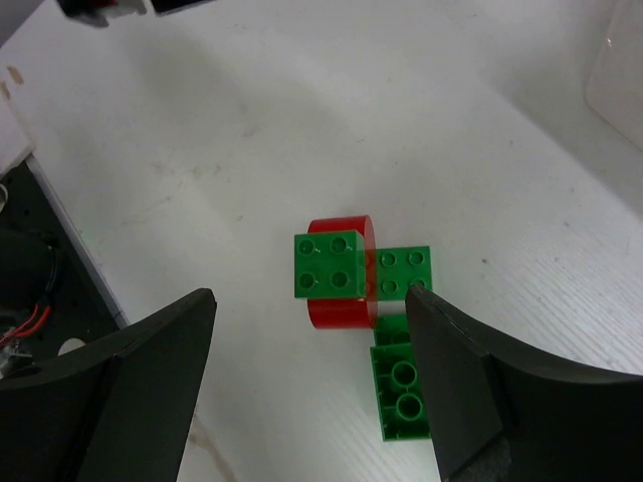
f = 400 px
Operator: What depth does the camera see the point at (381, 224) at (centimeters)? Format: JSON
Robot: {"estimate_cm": 25.2}
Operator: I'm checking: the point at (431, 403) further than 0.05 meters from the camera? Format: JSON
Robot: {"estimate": true}
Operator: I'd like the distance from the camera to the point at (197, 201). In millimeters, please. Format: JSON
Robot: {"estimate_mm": 296}
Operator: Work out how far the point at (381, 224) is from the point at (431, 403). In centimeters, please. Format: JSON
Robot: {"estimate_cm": 14.8}
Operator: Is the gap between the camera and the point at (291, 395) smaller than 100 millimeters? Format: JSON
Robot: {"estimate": false}
